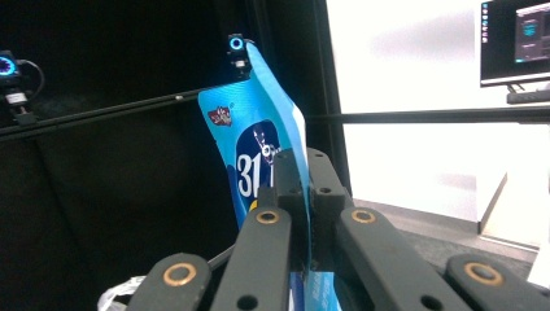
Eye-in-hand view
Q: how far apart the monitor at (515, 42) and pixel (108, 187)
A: 1.78 m
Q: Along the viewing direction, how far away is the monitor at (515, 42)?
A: 1.16 m
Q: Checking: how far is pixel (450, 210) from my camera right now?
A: 1.57 m
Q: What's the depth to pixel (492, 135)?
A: 1.54 m
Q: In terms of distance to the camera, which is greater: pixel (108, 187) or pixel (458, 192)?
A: Pixel (458, 192)
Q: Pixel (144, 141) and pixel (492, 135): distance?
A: 1.79 m
